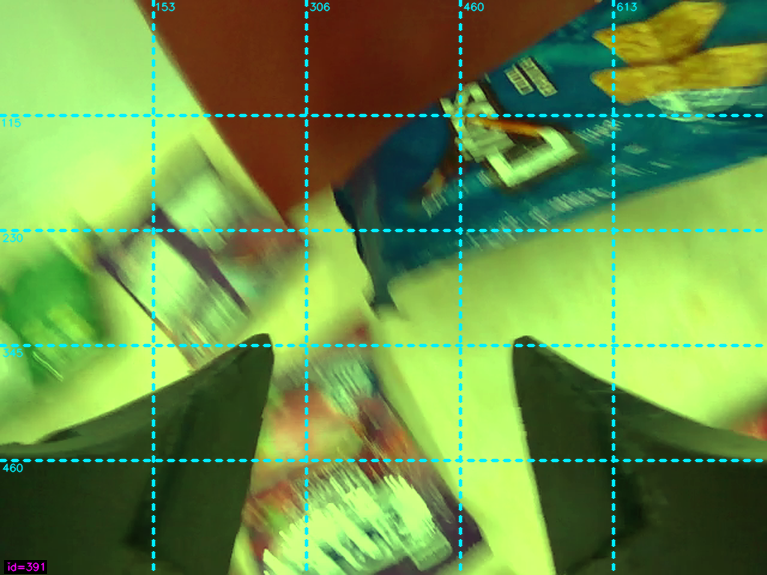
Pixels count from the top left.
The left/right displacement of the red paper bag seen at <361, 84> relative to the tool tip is 0.021 m to the left.
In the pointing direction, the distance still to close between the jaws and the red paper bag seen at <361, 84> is 0.210 m.
